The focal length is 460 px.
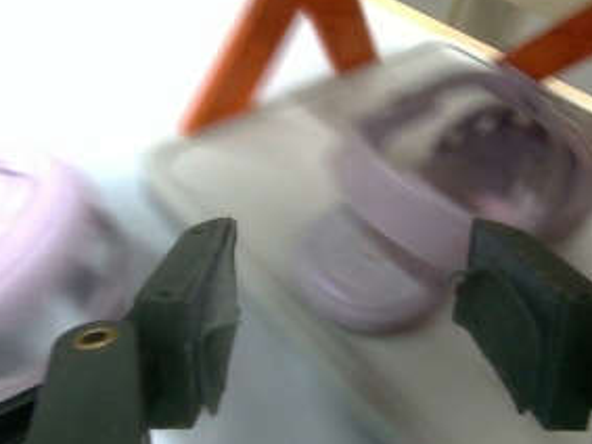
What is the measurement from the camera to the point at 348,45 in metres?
0.265

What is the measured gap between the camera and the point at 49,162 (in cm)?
11.3

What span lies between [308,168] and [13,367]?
14.2 cm

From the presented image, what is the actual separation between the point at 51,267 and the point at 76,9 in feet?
0.965

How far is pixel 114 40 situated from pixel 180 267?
272 mm

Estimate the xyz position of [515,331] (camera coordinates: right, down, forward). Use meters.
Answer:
(0.040, 0.020, 0.081)

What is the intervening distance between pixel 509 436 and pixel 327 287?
75 millimetres

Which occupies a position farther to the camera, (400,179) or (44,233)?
(400,179)

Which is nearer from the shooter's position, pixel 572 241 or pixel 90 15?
pixel 572 241

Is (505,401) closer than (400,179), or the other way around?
(400,179)

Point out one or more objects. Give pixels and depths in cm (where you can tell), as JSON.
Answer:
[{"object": "orange legs", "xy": [258, 28], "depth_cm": 21.0}, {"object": "shelved shoe", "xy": [463, 193]}]

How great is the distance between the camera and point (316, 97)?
0.862 ft

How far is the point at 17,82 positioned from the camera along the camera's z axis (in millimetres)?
257

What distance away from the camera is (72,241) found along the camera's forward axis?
104mm

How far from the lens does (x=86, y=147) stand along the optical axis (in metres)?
0.226

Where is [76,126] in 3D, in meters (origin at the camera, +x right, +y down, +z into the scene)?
(-0.113, -0.049, 0.236)

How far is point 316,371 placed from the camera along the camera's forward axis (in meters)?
0.158

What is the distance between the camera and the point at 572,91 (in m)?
0.308
